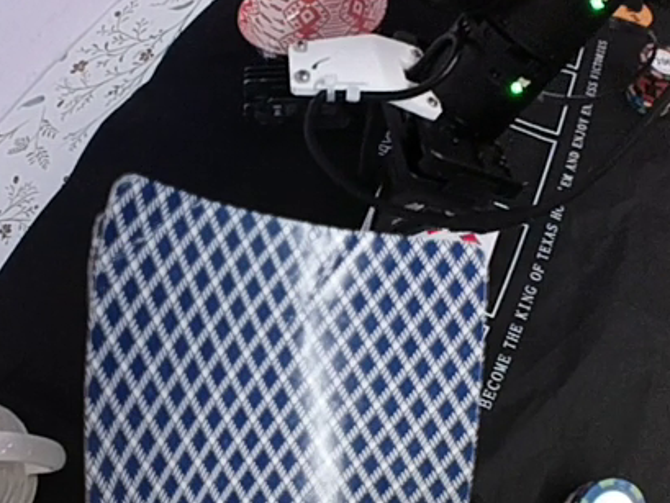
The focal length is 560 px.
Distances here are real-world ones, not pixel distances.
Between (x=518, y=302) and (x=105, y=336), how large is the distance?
1.009 ft

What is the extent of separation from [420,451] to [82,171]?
0.42 metres

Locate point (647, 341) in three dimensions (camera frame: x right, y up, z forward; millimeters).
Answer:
(197, -57, 312)

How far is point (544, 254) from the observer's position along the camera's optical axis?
34.7 centimetres

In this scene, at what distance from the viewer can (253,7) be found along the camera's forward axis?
422 millimetres

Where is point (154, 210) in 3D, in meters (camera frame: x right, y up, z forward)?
(-0.022, 0.005, 0.067)

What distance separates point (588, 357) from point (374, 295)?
0.933 feet

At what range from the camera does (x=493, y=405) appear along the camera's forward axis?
308 mm

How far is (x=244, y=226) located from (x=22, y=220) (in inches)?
16.53

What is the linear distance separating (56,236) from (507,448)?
0.35 meters

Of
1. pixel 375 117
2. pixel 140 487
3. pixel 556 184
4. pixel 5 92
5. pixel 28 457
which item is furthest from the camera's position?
pixel 5 92

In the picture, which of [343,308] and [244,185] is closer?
[343,308]

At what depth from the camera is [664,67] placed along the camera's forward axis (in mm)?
356

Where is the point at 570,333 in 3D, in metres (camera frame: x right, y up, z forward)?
(0.145, -0.051, 0.321)

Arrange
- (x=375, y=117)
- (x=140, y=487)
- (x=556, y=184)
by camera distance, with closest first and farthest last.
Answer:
(x=140, y=487)
(x=375, y=117)
(x=556, y=184)

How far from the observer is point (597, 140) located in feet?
1.25

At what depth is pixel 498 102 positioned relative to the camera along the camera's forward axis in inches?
10.11

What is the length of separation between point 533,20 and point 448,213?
123mm

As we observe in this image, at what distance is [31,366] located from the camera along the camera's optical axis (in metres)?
0.35

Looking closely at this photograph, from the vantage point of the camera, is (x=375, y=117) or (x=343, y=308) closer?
(x=343, y=308)

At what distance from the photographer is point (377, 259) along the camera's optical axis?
0.08 m

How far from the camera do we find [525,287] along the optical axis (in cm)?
33.8

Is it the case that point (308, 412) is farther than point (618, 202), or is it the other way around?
point (618, 202)
